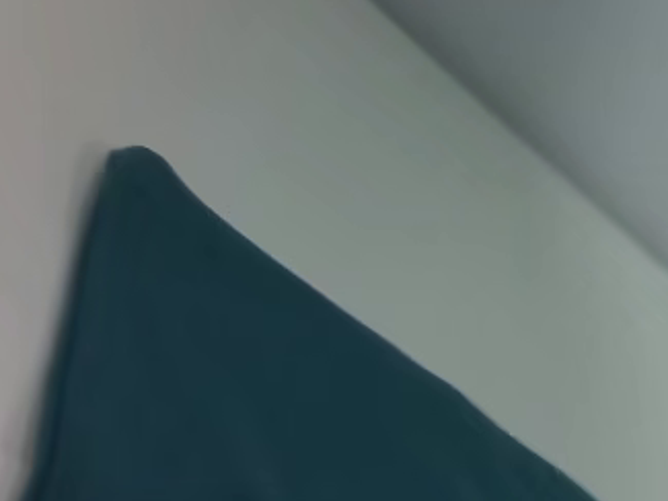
[request] Could you tell me how far apart the surface at (549, 434) and the surface at (315, 247) really are, in cm? Tell me briefly.
[reply] Roughly 15.0cm.
[request] i need the depth for the surface at (527, 436)
In cm, please. Tell me briefly.
[reply] Estimated at 56.7cm.
[request] Does the surface at (151, 438) lie farther from the camera than the surface at (549, 434)? (yes/no)
[reply] no
[request] Which has the lower depth value, the surface at (652, 161) or the surface at (315, 247)? Answer in a sentence.
[reply] The nearer one is the surface at (315, 247).
[request] distance between the surface at (151, 438) and the surface at (233, 481), in cm? Tell me briefly.
[reply] Just about 3.1cm.
[request] Compute the norm of the vector from the surface at (652, 161) to the surface at (424, 173). In cm, please. Tell me briefly.
[reply] Straight line: 29.7cm.
